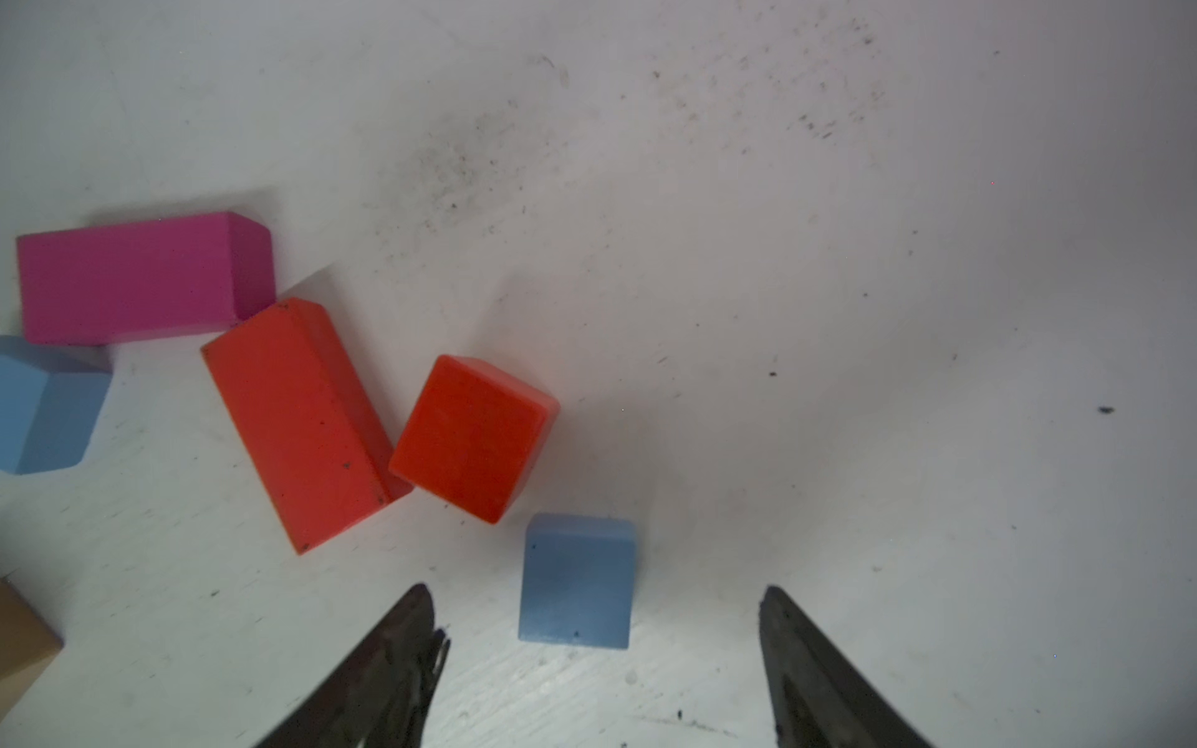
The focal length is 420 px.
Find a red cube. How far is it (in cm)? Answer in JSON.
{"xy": [472, 436], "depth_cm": 10.5}
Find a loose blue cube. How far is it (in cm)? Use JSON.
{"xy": [579, 578], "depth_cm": 11.4}
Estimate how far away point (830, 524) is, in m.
0.13
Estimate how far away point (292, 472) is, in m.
0.12
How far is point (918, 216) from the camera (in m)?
0.13
